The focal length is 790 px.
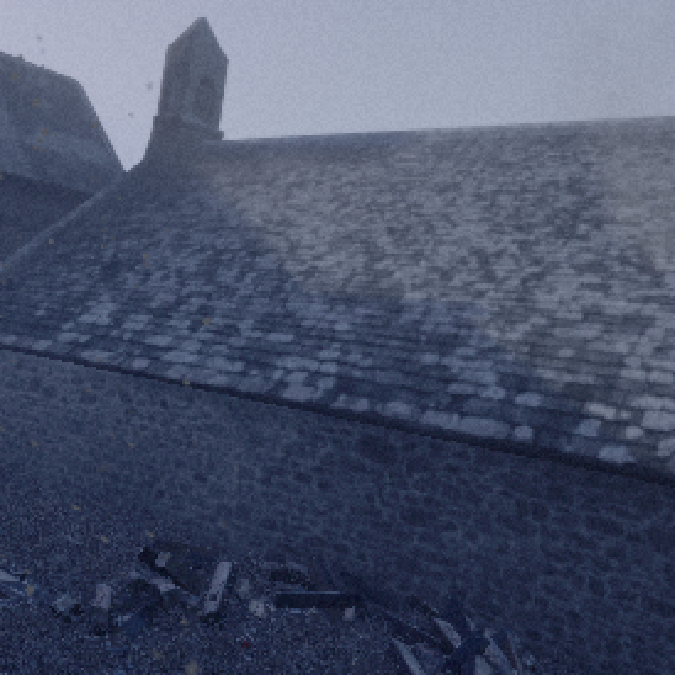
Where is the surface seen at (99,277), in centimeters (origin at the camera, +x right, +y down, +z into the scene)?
(-561, -150, 1821)

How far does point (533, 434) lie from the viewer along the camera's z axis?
10762 millimetres

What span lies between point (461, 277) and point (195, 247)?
22.3 ft

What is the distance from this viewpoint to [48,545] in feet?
38.4

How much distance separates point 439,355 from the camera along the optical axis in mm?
12510

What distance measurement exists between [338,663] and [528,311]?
5790 millimetres

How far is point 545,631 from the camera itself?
35.1 ft

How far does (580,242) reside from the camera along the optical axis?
45.0 feet

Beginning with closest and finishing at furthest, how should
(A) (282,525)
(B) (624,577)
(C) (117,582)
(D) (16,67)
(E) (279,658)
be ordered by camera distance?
(E) (279,658)
(B) (624,577)
(C) (117,582)
(A) (282,525)
(D) (16,67)

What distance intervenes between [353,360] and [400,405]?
4.71 ft

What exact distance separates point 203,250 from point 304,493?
23.1ft

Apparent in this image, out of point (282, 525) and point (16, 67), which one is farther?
point (16, 67)

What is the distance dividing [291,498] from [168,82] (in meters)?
15.3

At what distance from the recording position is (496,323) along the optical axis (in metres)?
12.7

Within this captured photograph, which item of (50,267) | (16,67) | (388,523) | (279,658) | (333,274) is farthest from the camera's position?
(16,67)

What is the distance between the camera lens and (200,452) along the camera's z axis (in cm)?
1401

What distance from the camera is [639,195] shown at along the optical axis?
47.3 feet

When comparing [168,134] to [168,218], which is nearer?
[168,218]

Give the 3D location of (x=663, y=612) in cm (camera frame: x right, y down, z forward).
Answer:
(370, 302, 995)

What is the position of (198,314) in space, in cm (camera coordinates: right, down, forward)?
(-278, -55, 1561)

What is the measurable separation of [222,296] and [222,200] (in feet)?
14.7

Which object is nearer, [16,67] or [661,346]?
[661,346]

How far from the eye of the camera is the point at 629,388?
10902 millimetres
